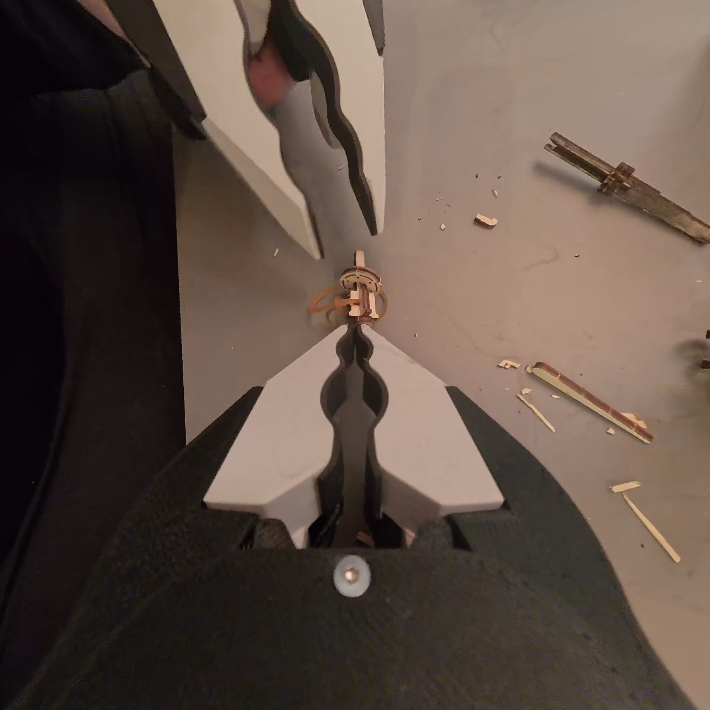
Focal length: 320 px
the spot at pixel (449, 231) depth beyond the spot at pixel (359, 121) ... 1.8 in
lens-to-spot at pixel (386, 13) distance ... 9.1 in
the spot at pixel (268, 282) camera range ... 7.0 in
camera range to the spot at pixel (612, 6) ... 8.1 in
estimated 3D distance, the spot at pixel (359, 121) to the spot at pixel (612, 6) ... 8.7 in
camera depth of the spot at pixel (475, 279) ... 6.5 in
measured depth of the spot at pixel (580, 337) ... 5.9 in
